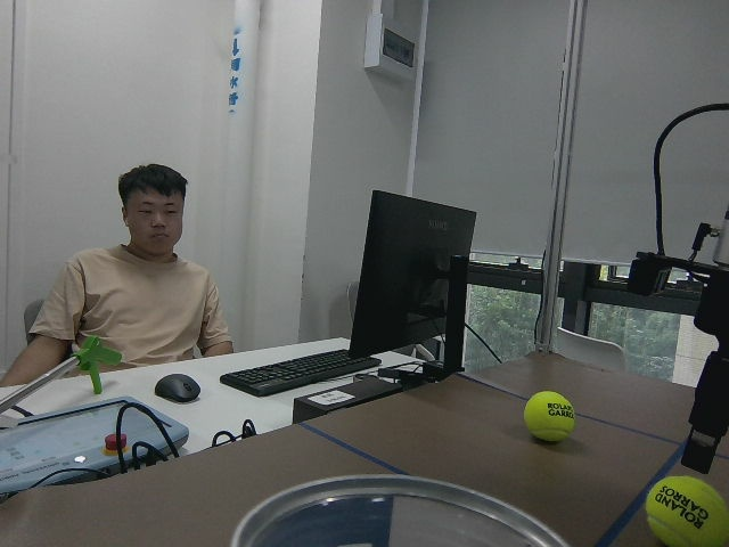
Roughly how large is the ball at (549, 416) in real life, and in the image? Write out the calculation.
Physical span ≈ 6.7 cm
Edge pixels: (549, 391), (549, 441)
Span in pixels = 441 - 391 = 50 px
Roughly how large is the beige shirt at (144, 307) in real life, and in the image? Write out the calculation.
Physical span ≈ 53.2 cm
Edge pixels: (57, 279), (228, 335)
Span in pixels = √((228 - 57)² + (335 - 279)²) = 180 px
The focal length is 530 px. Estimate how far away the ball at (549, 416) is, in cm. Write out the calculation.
Distance = focal length · physical span / span in pixels = 530 · 6.7 / 50 = 71.0 cm
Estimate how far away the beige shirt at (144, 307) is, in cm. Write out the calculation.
Distance = focal length · physical span / span in pixels = 530 · 53.2 / 180 = 156.6 cm
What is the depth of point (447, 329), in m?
1.15
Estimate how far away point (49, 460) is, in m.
0.72
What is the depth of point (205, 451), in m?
0.62
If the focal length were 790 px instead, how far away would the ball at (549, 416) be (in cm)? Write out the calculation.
Distance = focal length · physical span / span in pixels = 790 · 6.7 / 50 = 105.9 cm
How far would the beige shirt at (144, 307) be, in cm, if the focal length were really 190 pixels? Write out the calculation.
Distance = focal length · physical span / span in pixels = 190 · 53.2 / 180 = 56.2 cm
